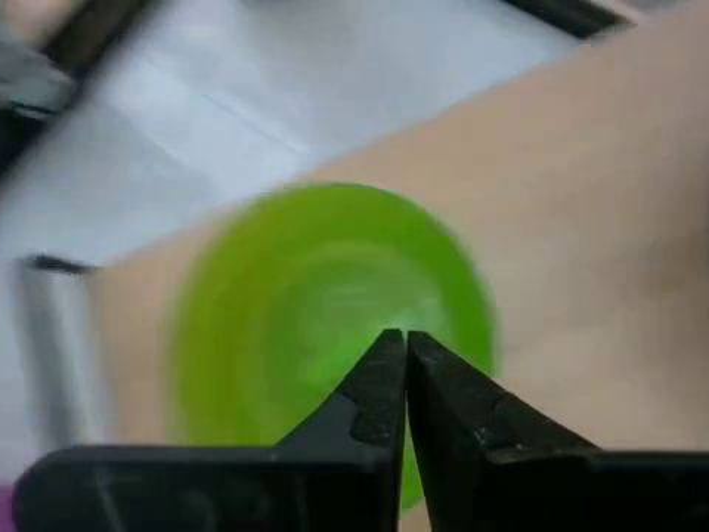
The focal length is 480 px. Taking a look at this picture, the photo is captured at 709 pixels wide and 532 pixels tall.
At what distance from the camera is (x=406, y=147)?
23.6 centimetres

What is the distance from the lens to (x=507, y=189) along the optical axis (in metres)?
0.221

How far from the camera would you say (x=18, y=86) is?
45.5 centimetres

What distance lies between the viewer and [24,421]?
0.411 m

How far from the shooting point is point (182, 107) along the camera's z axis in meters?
0.454

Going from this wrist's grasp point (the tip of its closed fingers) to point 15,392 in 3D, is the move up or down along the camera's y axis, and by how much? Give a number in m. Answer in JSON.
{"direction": "down", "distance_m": 0.093}

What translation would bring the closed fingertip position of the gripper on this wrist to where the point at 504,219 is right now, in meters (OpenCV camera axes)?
(0.057, -0.040, 0.109)

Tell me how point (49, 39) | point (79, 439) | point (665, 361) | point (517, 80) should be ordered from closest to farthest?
point (665, 361), point (517, 80), point (79, 439), point (49, 39)

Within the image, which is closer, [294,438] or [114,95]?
[294,438]

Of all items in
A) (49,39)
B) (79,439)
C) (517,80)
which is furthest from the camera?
(49,39)

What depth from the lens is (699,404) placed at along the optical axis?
186mm

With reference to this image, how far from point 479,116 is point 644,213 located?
3.42 inches

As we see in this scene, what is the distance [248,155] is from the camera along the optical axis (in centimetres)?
42.6

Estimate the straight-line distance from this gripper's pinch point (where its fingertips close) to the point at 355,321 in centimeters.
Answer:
10.8

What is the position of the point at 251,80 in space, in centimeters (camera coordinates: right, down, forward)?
(-9.6, -17.3, 44.5)

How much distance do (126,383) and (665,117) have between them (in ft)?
0.927

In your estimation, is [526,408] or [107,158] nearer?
[526,408]

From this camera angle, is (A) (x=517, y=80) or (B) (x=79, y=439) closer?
(A) (x=517, y=80)

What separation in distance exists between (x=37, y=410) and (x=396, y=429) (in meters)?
0.458

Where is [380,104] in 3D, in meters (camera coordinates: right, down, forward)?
(0.022, -0.139, 0.412)

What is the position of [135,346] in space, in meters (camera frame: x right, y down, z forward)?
(-0.109, 0.040, 0.237)

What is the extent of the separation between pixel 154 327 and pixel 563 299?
0.193 meters

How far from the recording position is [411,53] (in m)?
0.418

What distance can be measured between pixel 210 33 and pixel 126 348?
35.5 cm

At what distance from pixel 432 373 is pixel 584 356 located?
0.145 m

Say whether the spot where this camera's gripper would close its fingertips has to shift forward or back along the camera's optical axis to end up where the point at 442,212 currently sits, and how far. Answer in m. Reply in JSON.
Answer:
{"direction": "forward", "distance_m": 0.115}

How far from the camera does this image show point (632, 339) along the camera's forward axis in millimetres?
196
